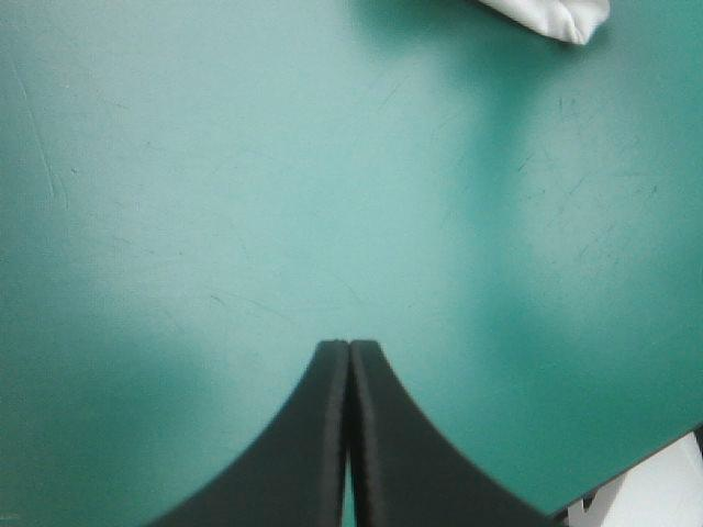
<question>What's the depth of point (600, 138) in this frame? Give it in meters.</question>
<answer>0.419 m</answer>
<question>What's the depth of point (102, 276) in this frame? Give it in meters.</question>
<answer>0.281 m</answer>
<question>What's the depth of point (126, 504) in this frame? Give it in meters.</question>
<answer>0.271 m</answer>
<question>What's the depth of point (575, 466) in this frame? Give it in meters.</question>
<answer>0.368 m</answer>
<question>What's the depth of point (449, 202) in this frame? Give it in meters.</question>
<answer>0.363 m</answer>
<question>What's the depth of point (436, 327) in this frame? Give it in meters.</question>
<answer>0.346 m</answer>
